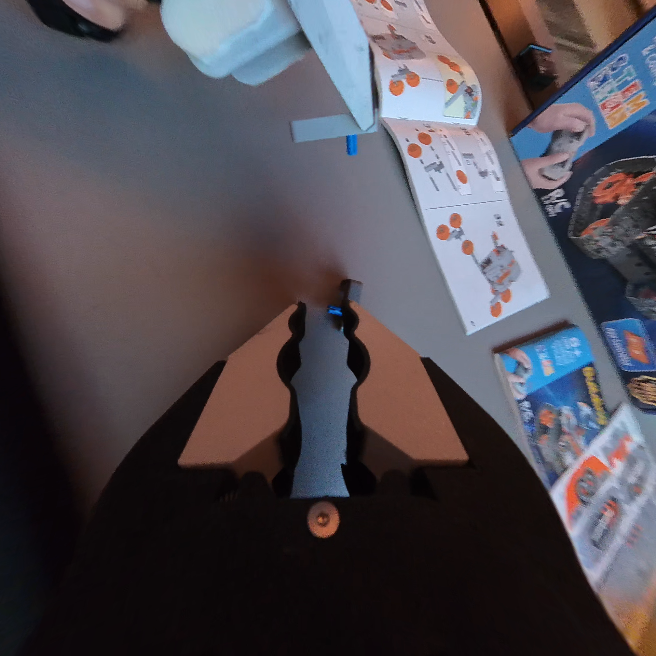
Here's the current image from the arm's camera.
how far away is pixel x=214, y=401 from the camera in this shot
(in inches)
3.1 inches
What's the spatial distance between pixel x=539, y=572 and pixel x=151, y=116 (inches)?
8.9 inches
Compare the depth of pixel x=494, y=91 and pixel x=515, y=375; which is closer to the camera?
Pixel x=515, y=375
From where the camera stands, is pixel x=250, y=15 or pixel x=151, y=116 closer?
Pixel x=250, y=15
